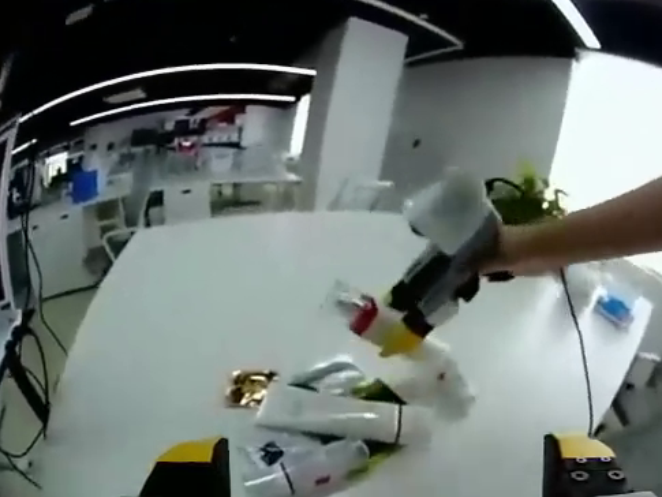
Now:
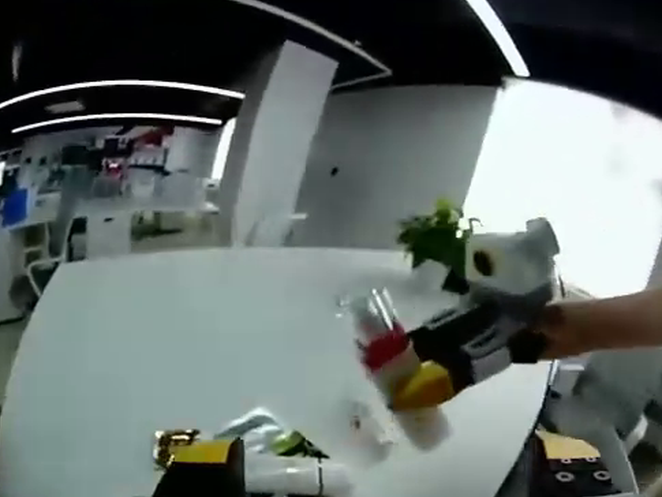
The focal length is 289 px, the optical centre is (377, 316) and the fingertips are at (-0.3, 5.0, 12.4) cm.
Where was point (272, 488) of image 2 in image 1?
[345, 431]
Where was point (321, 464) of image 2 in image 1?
[401, 413]
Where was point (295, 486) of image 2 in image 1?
[372, 432]
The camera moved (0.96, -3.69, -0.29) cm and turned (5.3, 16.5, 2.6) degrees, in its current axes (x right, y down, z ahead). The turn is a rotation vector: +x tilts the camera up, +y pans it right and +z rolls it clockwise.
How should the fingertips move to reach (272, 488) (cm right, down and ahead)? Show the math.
In image 1: (345, 431)
Lens distortion: too large to triangulate
Estimated depth ≈ 25.3 cm
Right of the camera ≈ -11.1 cm
Down from the camera ≈ 18.2 cm
From the fingertips = (right, down, depth) − fingertips = (-11.1, 18.2, 25.3) − (-0.3, 5.0, 12.4) = (-10.8, 13.2, 12.9) cm
Between the fingers? no
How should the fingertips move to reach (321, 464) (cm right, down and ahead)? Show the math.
In image 1: (401, 413)
Lens distortion: too large to triangulate
Estimated depth ≈ 28.9 cm
Right of the camera ≈ -6.2 cm
Down from the camera ≈ 16.6 cm
From the fingertips = (right, down, depth) − fingertips = (-6.2, 16.6, 28.9) − (-0.3, 5.0, 12.4) = (-5.9, 11.6, 16.5) cm
Between the fingers? no
